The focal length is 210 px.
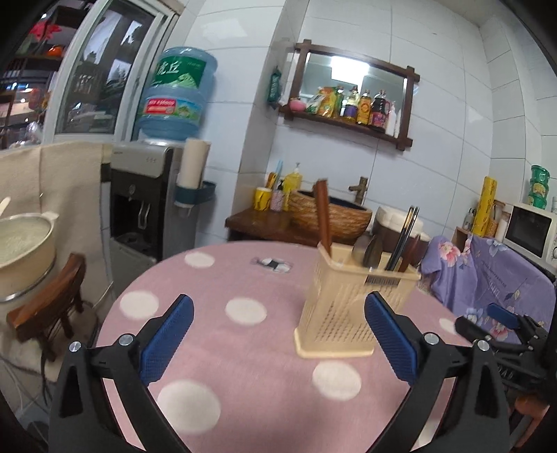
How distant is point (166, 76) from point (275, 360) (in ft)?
2.896

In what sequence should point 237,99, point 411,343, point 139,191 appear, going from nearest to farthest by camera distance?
point 411,343
point 139,191
point 237,99

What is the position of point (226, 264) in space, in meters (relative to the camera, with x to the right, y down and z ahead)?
(-0.121, 0.071, 0.482)

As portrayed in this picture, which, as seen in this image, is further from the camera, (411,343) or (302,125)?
(302,125)

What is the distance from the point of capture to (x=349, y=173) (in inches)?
43.79

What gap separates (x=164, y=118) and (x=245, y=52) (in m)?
0.473

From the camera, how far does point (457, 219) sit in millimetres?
1016

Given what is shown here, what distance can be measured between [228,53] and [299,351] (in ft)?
3.591

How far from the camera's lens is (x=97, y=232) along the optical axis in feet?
2.180

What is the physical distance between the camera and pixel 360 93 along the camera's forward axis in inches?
36.45

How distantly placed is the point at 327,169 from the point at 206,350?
109.2 centimetres

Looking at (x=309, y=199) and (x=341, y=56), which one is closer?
(x=309, y=199)

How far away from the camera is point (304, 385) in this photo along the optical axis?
0.219 meters

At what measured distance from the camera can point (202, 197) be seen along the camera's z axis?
73.6cm

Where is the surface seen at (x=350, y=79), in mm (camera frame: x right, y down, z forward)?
(413, -895, 955)

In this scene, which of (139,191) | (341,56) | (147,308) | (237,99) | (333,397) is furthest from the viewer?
(341,56)

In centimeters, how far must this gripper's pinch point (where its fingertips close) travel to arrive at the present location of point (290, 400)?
17.5

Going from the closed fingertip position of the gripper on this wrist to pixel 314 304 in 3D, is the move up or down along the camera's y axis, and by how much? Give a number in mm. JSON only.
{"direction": "down", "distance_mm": 52}

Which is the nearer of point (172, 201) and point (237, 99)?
point (172, 201)

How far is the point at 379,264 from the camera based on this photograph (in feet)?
0.981

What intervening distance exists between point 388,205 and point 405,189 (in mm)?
144

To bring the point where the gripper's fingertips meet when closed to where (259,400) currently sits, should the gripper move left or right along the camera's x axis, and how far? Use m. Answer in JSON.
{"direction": "left", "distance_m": 0.022}

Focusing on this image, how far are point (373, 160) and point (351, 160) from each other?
0.131 meters

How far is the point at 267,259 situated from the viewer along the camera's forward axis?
554 mm

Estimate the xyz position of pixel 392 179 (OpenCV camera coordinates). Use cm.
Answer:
(64.9, -31.1, 106.6)

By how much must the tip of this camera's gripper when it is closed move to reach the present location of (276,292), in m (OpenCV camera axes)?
(-0.005, 0.084, 0.288)

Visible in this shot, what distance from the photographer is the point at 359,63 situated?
0.904m
